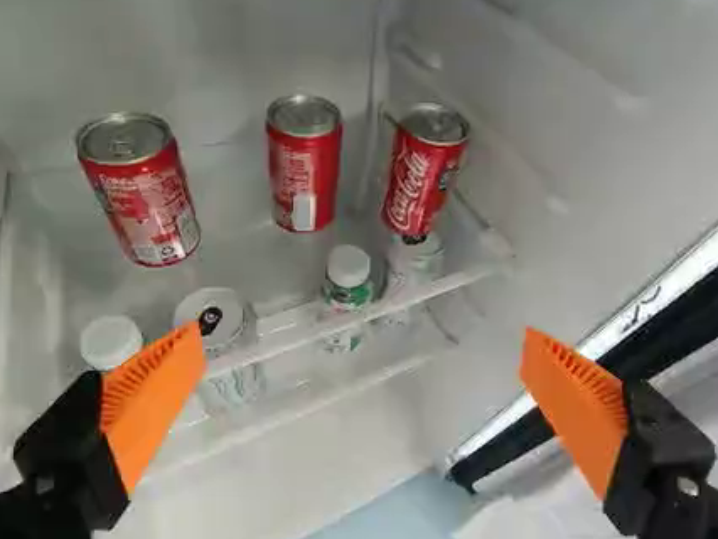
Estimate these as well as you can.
Input: Guess how far point (366, 98) is from the lens. (in mm)
Output: 472
Input: Point (366, 98) from point (262, 213), distance (mm)?
Output: 195
Input: Which object has the greater depth, point (395, 184) or point (700, 297)?
Output: point (395, 184)
Input: How far is point (140, 283) from where the picture was taken (mm)?
Output: 480
Input: Tell me whether point (262, 213) is closer to the camera than point (669, 56).
Output: No
Input: Is it more than 400 millimetres from the camera to point (273, 150)?
Output: No
Input: dist point (669, 56) to point (273, 150) (mm)?
Output: 250
